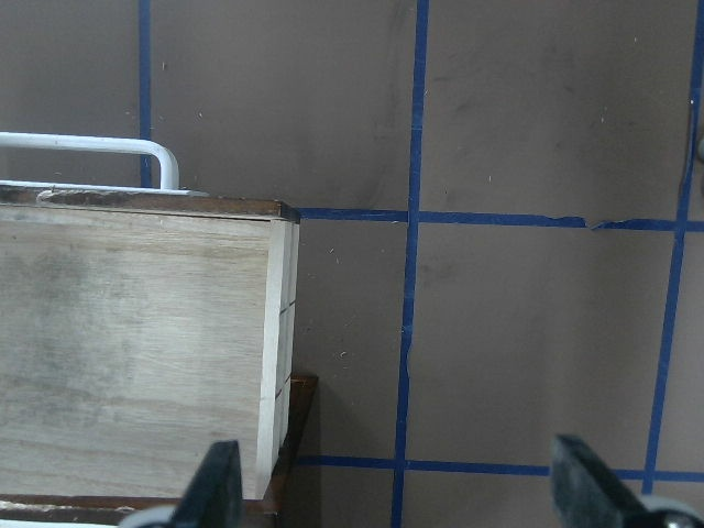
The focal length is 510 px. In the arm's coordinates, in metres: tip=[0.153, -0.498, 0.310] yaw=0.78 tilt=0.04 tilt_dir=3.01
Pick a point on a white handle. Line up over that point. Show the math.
White handle: at (52, 142)
Where the gripper would land: (379, 304)
Error right in the image ≈ -0.209 m
Error up in the image ≈ 0.130 m
Image right, in the arm's axes = (cos(yaw), sin(yaw)) = (cos(0.78), sin(0.78)) = (0.711, 0.703)
Image up, in the arm's axes = (-sin(yaw), cos(yaw)) = (-0.703, 0.711)
Move = error right × image right + error up × image up = -0.209 × (0.711, 0.703) + 0.130 × (-0.703, 0.711) = (-0.240, -0.054) m
New position = tip + move = (0.153, -0.498) + (-0.240, -0.054) = (-0.087, -0.552) m
Distance to move = √((-0.240)² + (-0.054)²) = 0.246 m
Lined up to begin with (within 0.02 m)? 0.246 ≥ 0.02, so no
